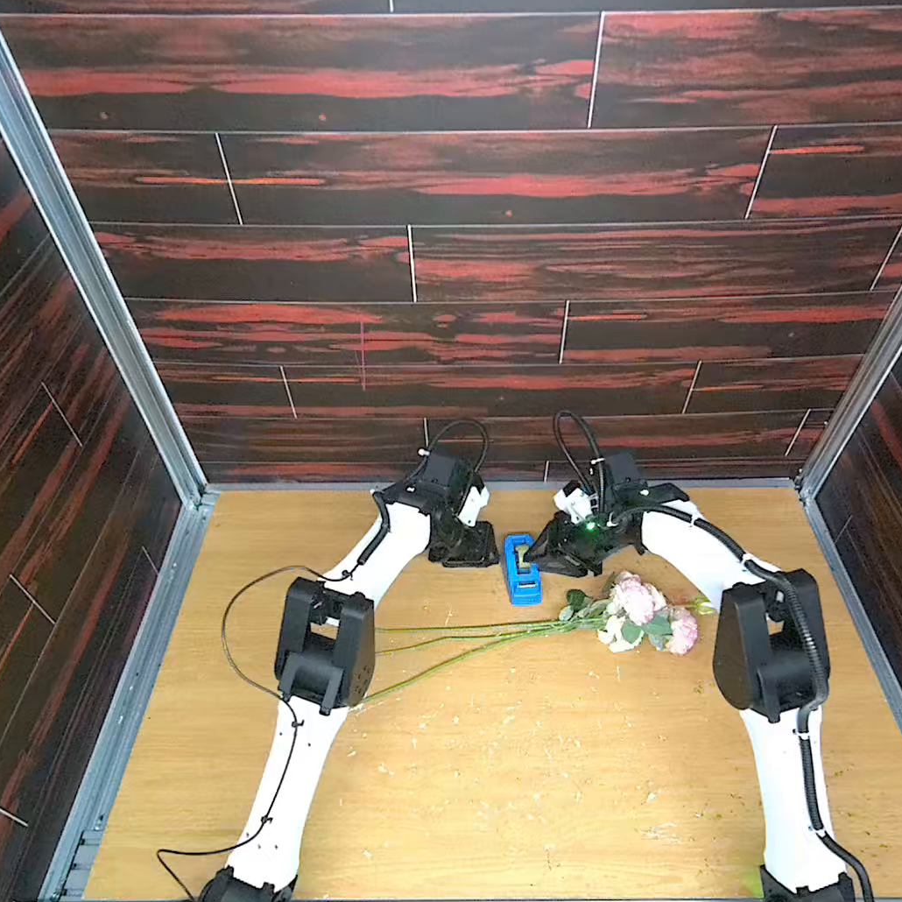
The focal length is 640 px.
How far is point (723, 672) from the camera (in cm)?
64.5
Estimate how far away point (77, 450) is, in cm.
90.2
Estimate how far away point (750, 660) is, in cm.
61.0
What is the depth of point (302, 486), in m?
1.25
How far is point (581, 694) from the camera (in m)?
0.95
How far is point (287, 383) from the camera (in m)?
1.06
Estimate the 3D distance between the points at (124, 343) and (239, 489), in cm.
32.5
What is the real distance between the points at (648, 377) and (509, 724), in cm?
59.7
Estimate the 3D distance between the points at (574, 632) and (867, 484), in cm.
56.1
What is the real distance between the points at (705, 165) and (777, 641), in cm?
59.8
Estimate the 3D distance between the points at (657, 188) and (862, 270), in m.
0.35
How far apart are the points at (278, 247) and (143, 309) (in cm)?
24.9
